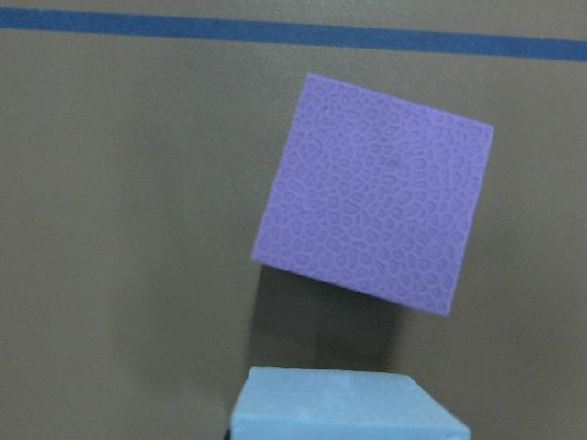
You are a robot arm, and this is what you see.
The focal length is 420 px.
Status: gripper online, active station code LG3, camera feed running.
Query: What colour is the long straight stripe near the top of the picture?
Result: Dark blue
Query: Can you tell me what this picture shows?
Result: A purple textured square block sits on a dull grey surface, with a dark blue stripe above it and a light blue object partly in view at the bottom.
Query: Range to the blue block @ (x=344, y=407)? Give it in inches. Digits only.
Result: 4.5
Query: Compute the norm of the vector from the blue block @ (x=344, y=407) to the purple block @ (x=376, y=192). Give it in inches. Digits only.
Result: 2.4
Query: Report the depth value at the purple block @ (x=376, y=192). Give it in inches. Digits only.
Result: 5.0
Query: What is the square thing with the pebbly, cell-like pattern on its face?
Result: A textured block
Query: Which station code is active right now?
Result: LG3
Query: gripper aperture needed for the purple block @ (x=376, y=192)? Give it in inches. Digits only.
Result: 2.4
